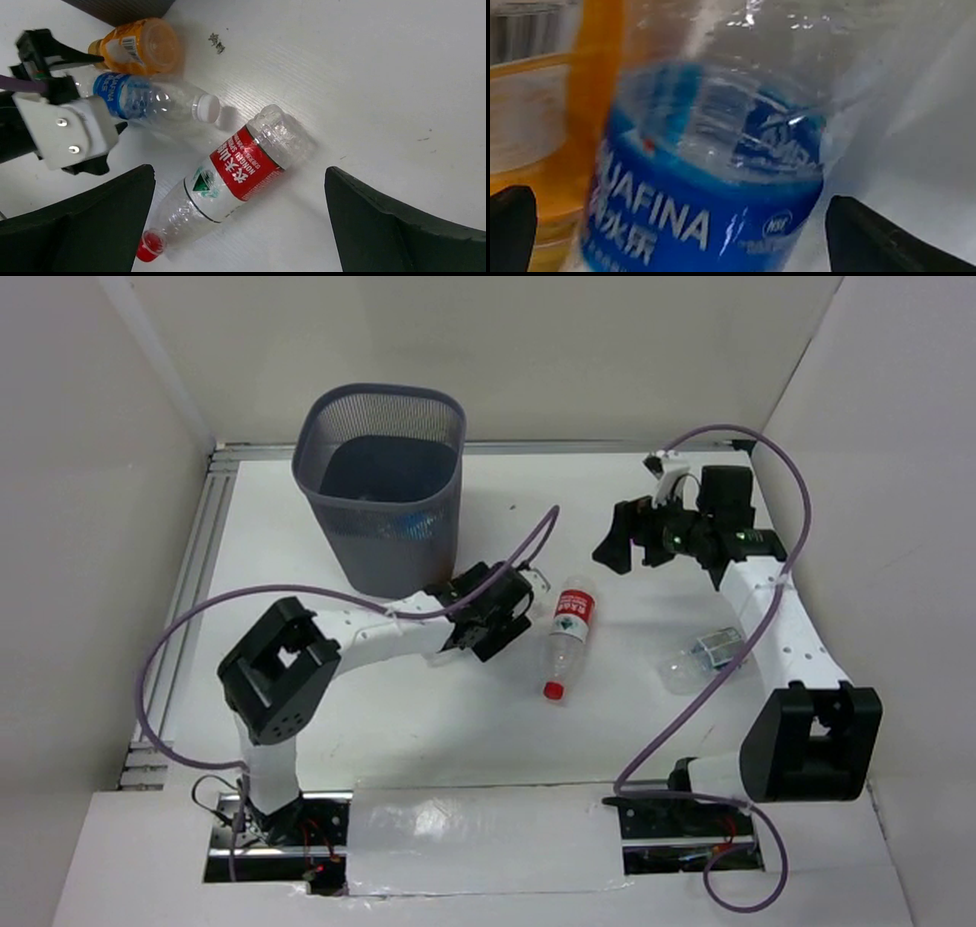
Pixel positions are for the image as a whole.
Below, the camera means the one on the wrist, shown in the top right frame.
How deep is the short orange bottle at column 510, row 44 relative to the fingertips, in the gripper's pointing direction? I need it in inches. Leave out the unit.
0.6

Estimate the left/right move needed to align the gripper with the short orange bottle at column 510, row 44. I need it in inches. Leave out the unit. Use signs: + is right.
-1.4

